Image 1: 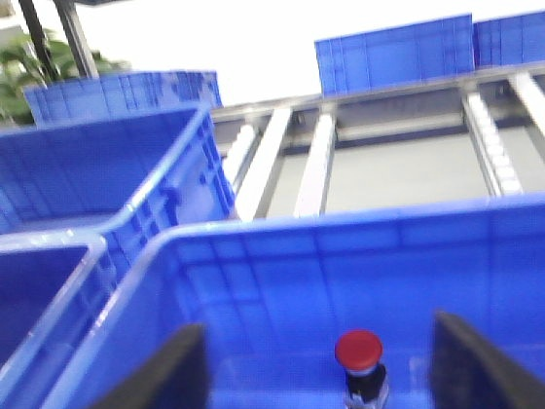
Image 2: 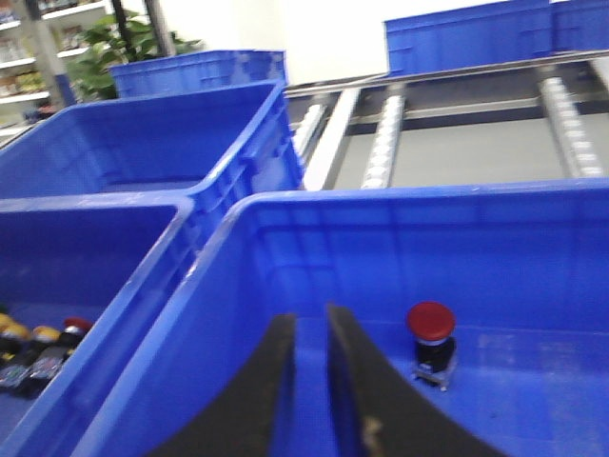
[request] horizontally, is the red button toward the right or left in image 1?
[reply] right
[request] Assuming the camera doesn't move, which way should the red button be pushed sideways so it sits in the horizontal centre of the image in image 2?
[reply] left
